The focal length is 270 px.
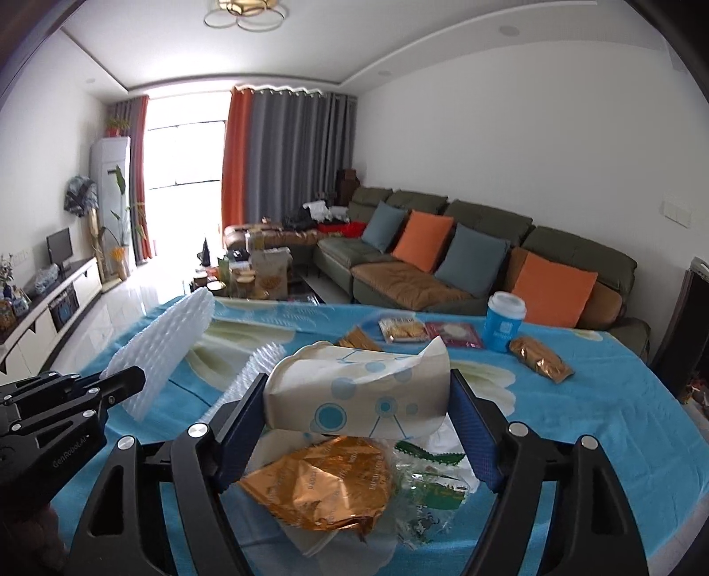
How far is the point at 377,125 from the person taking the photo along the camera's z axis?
284.0cm

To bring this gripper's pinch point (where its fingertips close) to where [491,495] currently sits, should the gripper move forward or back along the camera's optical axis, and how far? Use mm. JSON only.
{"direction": "forward", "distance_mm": 29}

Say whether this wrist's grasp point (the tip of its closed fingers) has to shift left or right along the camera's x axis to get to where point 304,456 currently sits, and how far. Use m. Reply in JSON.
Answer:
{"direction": "left", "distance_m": 0.033}

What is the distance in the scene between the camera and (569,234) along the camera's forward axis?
44.49 inches

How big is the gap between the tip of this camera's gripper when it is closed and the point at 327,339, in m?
0.22

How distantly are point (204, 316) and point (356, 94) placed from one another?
164.41 inches

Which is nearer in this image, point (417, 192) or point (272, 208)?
point (417, 192)

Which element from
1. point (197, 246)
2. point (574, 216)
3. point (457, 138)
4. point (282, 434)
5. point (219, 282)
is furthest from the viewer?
point (197, 246)

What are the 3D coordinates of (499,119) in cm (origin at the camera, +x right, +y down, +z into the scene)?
(105.9, -140.0, 145.6)

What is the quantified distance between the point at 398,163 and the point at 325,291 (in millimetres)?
1670

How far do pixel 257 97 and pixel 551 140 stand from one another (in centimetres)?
335.2

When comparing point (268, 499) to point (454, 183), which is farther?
point (454, 183)

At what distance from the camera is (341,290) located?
208.9 centimetres

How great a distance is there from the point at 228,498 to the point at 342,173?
376.3 centimetres

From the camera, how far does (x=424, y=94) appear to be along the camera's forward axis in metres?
2.06

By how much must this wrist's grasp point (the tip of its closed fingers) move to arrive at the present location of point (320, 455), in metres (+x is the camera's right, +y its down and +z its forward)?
(-0.023, 0.053, 0.017)

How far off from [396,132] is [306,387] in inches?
125.75

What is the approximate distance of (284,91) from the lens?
2693 millimetres

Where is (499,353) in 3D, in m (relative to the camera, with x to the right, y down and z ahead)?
(0.203, 0.065, 0.347)

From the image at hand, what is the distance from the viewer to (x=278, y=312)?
40.1 centimetres

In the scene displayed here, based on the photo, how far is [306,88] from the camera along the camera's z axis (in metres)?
2.75

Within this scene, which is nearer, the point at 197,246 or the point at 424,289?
the point at 424,289

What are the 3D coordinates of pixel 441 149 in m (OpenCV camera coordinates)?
(0.755, -1.405, 2.049)

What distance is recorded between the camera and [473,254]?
144.0 centimetres

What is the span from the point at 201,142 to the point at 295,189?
5.051 feet

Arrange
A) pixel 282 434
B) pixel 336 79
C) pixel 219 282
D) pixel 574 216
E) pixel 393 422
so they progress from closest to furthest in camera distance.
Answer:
pixel 393 422, pixel 282 434, pixel 219 282, pixel 574 216, pixel 336 79

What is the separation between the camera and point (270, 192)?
3283 mm
